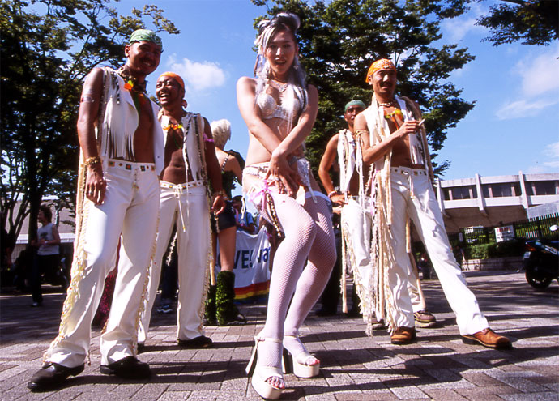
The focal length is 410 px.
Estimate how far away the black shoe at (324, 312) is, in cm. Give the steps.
Edge pixels: (316, 311), (335, 315)
Actual size parallel to the image plane: about 25.9 cm
Size in the image = sqrt((335 - 316)^2 + (315 - 311)^2) = 19 px
Depth = focal length * actual size / size in the image = 410 * 25.9 / 19 = 558.9 cm
